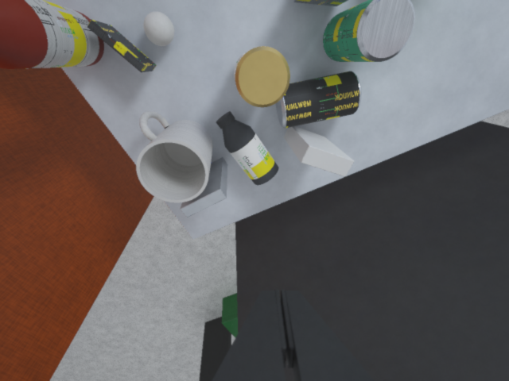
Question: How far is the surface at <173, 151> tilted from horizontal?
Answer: 0°

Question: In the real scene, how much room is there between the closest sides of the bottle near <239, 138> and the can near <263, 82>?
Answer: 34mm

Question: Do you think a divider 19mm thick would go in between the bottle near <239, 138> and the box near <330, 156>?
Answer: Yes

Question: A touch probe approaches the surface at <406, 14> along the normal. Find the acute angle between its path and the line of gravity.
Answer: 0°

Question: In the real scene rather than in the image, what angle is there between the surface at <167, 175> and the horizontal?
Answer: 89°

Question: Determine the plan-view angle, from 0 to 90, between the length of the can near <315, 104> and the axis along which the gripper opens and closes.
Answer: 10°

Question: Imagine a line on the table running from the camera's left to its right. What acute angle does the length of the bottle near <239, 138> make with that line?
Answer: 56°

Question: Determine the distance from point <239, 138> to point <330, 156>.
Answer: 143mm

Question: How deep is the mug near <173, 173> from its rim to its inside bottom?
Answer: 121mm

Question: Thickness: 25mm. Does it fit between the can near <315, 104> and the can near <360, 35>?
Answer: No

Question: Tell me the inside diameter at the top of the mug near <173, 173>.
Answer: 86mm

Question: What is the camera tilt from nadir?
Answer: 29°

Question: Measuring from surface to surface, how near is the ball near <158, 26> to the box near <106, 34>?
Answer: 24mm

